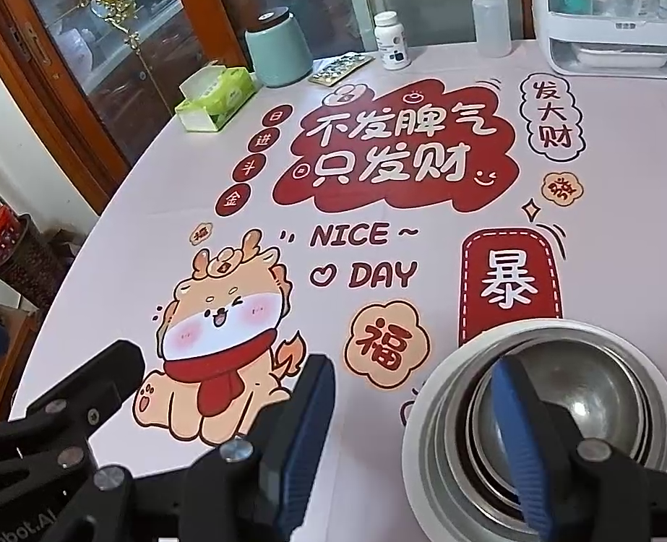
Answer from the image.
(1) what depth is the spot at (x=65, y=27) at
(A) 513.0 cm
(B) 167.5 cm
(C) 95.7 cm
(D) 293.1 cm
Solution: C
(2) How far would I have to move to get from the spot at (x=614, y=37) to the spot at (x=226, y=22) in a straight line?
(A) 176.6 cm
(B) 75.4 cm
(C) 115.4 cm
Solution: B
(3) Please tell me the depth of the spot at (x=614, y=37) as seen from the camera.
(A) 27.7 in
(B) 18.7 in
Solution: B
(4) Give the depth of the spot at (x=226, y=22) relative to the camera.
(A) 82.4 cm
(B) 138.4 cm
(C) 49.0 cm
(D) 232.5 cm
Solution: A
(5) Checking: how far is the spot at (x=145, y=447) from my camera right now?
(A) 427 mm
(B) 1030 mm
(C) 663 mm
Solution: A
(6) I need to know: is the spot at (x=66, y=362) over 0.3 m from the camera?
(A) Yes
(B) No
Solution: A
